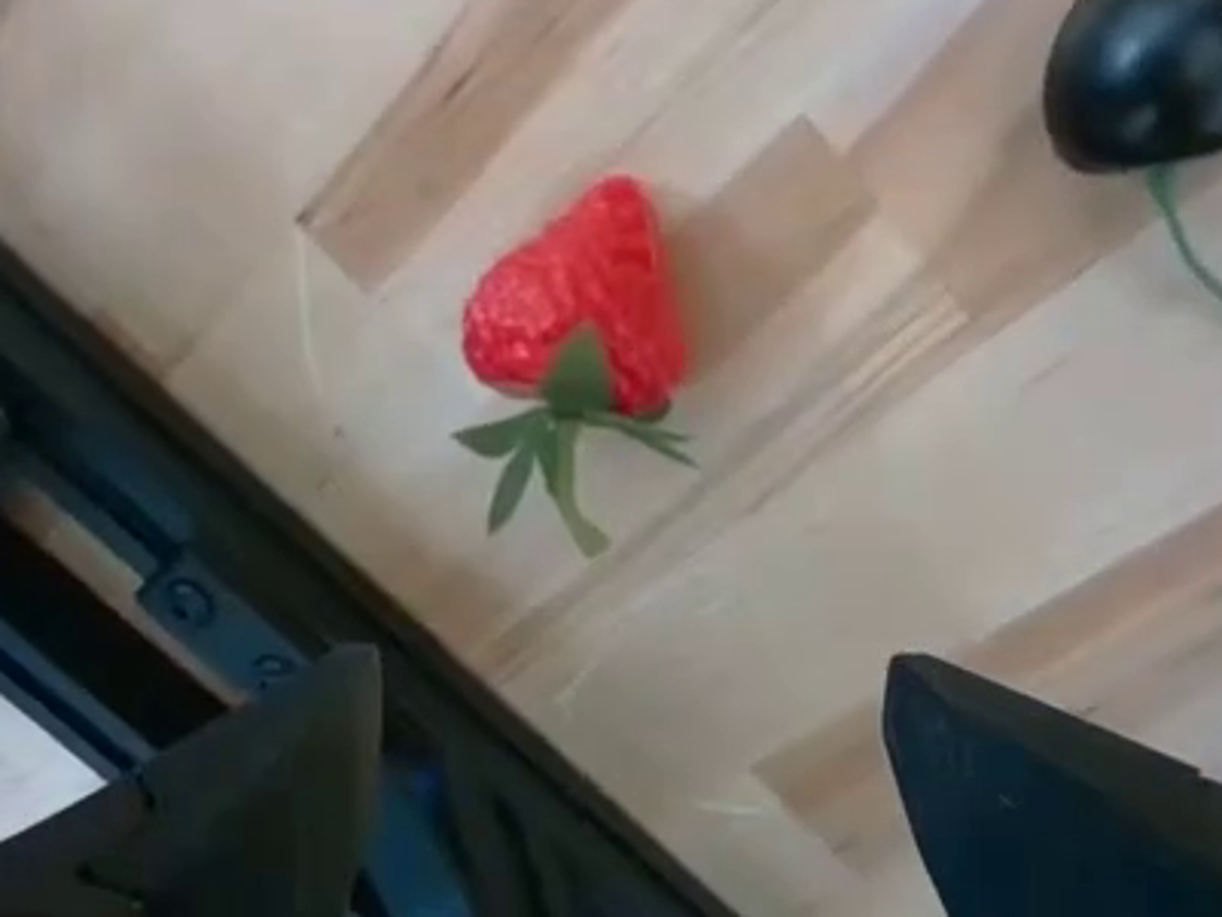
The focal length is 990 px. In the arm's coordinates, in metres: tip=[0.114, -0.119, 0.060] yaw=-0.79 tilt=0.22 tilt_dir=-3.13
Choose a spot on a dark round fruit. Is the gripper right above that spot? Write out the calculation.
Dark round fruit: at (1168, 53)
Spot straight below the gripper: (667, 436)
Offset right in the image ≈ 0.056 m
Offset up in the image ≈ 0.062 m
Image right, in the arm's axes = (cos(yaw), sin(yaw)) = (cos(-0.79), sin(-0.79)) = (0.704, -0.710)
Image up, in the arm's axes = (-sin(yaw), cos(yaw)) = (0.710, 0.704)
Move = offset right × image right + offset up × image up = 0.056 × (0.704, -0.710) + 0.062 × (0.710, 0.704) = (0.083, 0.004) m
New position = tip + move = (0.114, -0.119) + (0.083, 0.004) = (0.197, -0.115) m
Length of the move = √(0.083² + 0.004²) = 0.083 m
Lined up (within 0.02 m)? 0.083 ≥ 0.02, so no
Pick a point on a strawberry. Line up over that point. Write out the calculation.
Strawberry: at (574, 336)
Spot straight below the gripper: (667, 436)
Offset right in the image ≈ -0.012 m
Offset up in the image ≈ 0.026 m
Image right, in the arm's axes = (cos(yaw), sin(yaw)) = (cos(-0.79), sin(-0.79)) = (0.704, -0.710)
Image up, in the arm's axes = (-sin(yaw), cos(yaw)) = (0.710, 0.704)
Move = offset right × image right + offset up × image up = -0.012 × (0.704, -0.710) + 0.026 × (0.710, 0.704) = (0.010, 0.027) m
New position = tip + move = (0.114, -0.119) + (0.010, 0.027) = (0.124, -0.092) m
Length of the move = √(0.010² + 0.027²) = 0.029 m
Lined up before moving (within 0.02 m)? 0.029 ≥ 0.02, so no
